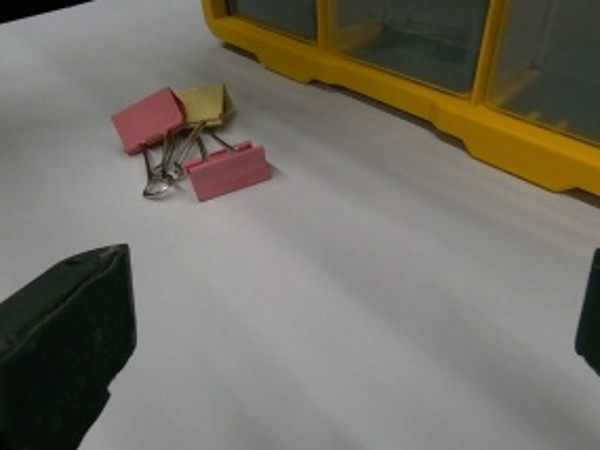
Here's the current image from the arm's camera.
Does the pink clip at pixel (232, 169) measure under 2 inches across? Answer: yes
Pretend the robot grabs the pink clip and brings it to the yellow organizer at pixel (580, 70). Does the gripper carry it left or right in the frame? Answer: right
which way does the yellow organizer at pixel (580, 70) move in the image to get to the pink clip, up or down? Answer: down
